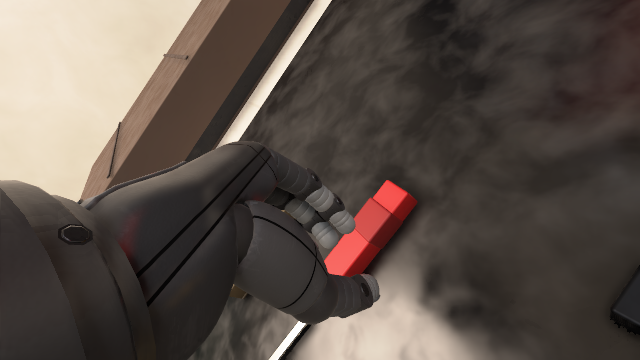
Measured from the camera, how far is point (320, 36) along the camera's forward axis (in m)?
0.506

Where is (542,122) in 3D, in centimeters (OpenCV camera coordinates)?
(15.6, -4.0, 19.6)

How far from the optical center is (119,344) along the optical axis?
3.8 centimetres

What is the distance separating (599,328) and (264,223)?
175mm

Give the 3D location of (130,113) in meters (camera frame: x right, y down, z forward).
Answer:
(-0.643, -0.226, 0.949)

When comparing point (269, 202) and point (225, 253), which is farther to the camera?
point (269, 202)

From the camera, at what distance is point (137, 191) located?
0.062 meters

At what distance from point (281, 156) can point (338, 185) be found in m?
0.180

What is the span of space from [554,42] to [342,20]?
34.0 centimetres

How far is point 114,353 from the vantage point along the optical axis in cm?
3.7

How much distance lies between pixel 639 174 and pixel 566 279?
6.9 centimetres

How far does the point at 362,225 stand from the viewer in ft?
0.758

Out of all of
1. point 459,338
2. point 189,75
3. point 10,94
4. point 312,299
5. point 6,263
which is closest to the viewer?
point 6,263

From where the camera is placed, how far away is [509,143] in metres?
0.204

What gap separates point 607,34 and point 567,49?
21mm

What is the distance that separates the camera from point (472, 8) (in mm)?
288

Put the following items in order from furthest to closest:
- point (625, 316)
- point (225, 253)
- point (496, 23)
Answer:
point (496, 23), point (625, 316), point (225, 253)

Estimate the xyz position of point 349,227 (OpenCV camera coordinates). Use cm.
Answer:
(1.7, 2.7, 15.9)

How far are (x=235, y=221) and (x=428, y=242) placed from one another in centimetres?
17.8

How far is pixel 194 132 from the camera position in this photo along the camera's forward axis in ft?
2.021

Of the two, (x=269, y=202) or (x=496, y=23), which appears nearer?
(x=269, y=202)

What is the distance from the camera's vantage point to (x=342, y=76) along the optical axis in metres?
0.397

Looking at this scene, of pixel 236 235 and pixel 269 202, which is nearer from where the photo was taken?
pixel 236 235
